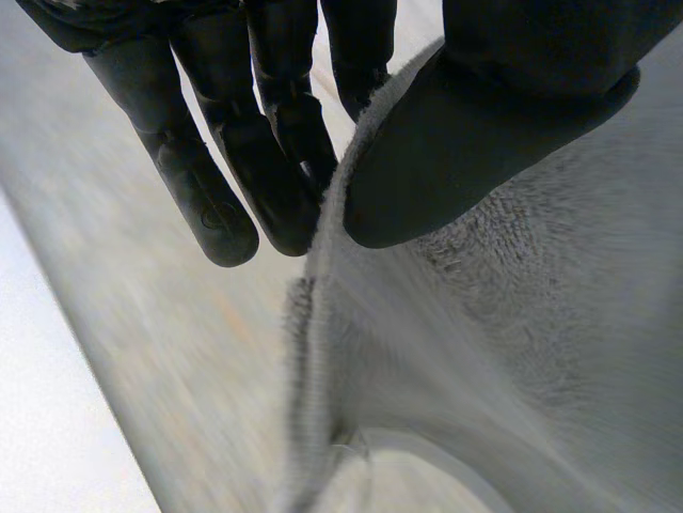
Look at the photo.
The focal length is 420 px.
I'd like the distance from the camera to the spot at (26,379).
Approximately 0.611 m.
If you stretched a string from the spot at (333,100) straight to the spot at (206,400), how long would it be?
It comes to 0.505 m.
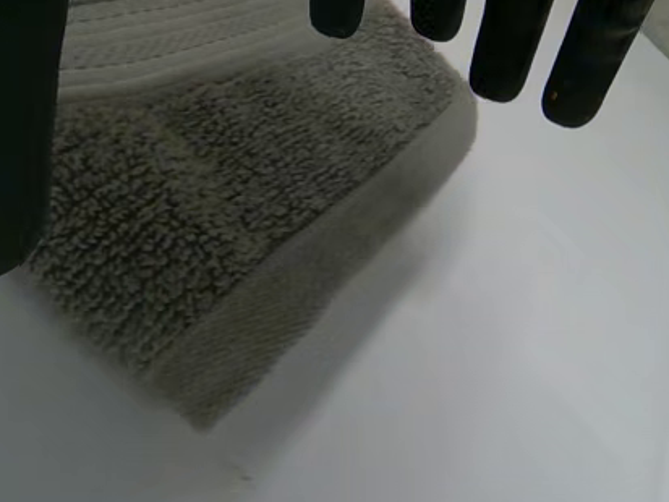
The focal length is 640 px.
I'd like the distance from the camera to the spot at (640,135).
Approximately 0.429 m.
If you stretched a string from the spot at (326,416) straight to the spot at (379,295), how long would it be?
It comes to 0.046 m.
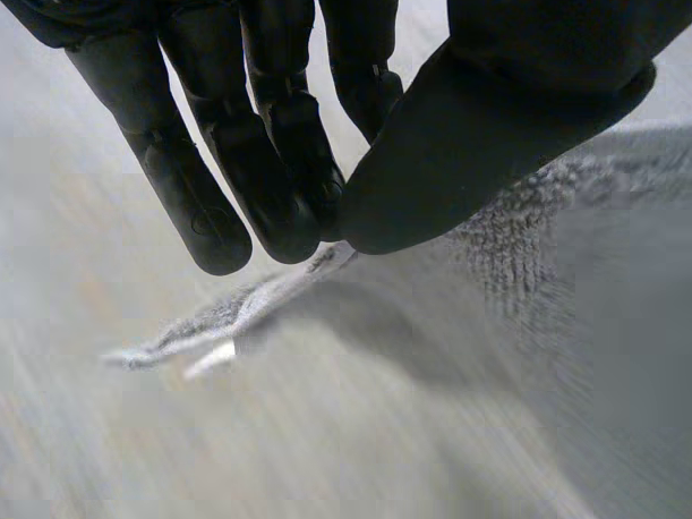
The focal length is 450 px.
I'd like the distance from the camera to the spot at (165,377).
Approximately 0.556 m.
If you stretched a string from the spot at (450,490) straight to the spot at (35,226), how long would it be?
It comes to 0.649 m.
